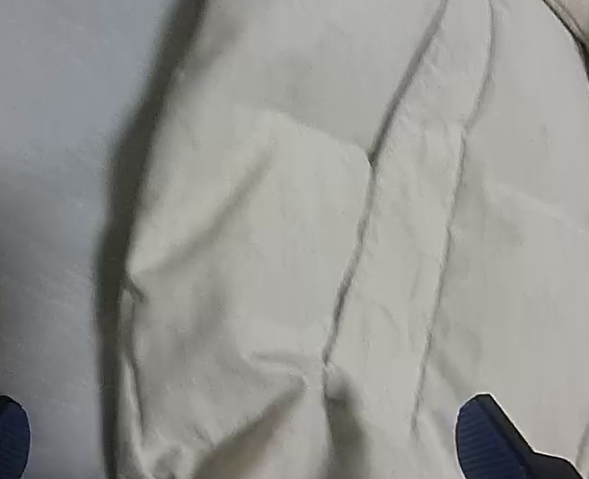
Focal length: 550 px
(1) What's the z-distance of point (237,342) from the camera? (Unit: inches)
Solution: 5.0 inches.
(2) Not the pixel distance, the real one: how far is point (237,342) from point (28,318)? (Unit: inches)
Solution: 2.0 inches.
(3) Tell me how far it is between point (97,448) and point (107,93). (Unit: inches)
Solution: 3.5 inches.
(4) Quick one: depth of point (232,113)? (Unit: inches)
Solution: 5.2 inches.
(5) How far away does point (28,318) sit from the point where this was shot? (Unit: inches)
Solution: 4.6 inches.
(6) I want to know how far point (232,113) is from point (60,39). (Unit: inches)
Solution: 1.9 inches.
